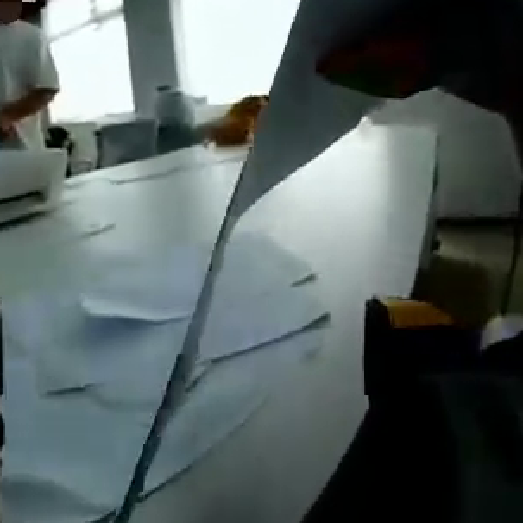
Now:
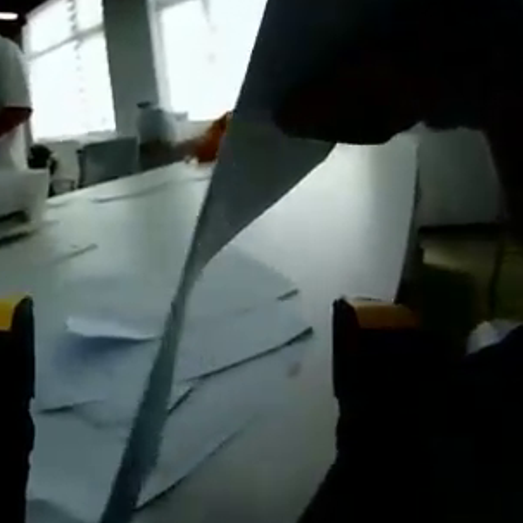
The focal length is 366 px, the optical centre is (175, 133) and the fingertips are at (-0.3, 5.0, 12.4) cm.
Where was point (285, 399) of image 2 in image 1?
[300, 385]
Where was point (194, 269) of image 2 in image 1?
[219, 244]
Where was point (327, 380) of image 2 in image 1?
[354, 375]
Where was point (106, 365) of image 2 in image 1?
[119, 345]
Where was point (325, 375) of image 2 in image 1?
[350, 368]
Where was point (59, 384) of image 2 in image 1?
[71, 364]
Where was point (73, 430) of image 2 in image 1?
[85, 412]
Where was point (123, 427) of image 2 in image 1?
[139, 409]
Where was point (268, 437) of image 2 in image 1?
[281, 423]
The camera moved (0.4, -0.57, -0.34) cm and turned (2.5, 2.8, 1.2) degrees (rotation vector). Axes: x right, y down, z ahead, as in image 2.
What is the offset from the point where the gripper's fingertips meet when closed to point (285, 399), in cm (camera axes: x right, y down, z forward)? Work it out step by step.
In image 1: (300, 385)
Lens distortion: too large to triangulate
Depth by eye: about 22.8 cm
Right of the camera: about 8.9 cm
Down from the camera: about 21.6 cm
Offset = (right, down, depth) - fingertips = (8.9, 21.6, 22.8) - (-0.3, 5.0, 12.4) = (9.2, 16.6, 10.4) cm
If I closed now, would that point be between the fingertips? no
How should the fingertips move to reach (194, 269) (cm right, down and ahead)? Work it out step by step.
In image 1: (219, 244)
Lens distortion: too large to triangulate
Depth by eye: about 13.9 cm
Right of the camera: about 0.7 cm
Down from the camera: about 5.5 cm
Offset = (right, down, depth) - fingertips = (0.7, 5.5, 13.9) - (-0.3, 5.0, 12.4) = (1.0, 0.5, 1.5) cm
If I closed now, would that point be between the fingertips? maybe
